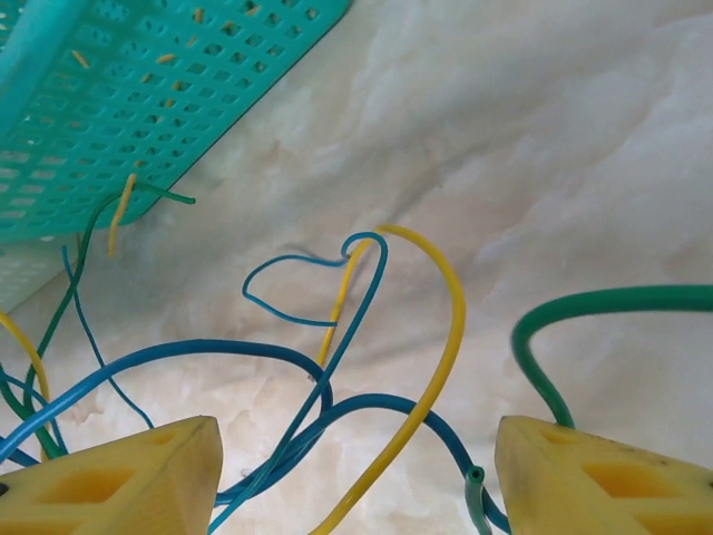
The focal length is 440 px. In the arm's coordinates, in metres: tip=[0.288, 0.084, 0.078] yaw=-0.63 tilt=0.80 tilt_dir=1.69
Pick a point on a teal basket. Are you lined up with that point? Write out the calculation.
Teal basket: at (117, 89)
Spot straight below the gripper: (473, 391)
Gap right in the image ≈ -0.100 m
Gap up in the image ≈ 0.107 m
Image right, in the arm's axes = (cos(yaw), sin(yaw)) = (cos(-0.63), sin(-0.63)) = (0.808, -0.589)
Image up, in the arm's axes = (-sin(yaw), cos(yaw)) = (0.589, 0.808)
Move = gap right * image right + gap up * image up = -0.100 * (0.808, -0.589) + 0.107 * (0.589, 0.808) = (-0.018, 0.145) m
New position = tip + move = (0.288, 0.084) + (-0.018, 0.145) = (0.270, 0.229) m
Length of the move = sqrt((-0.018)^2 + 0.145^2) = 0.146 m
Lined up (within 0.02 m)? 0.146 >= 0.02, so no
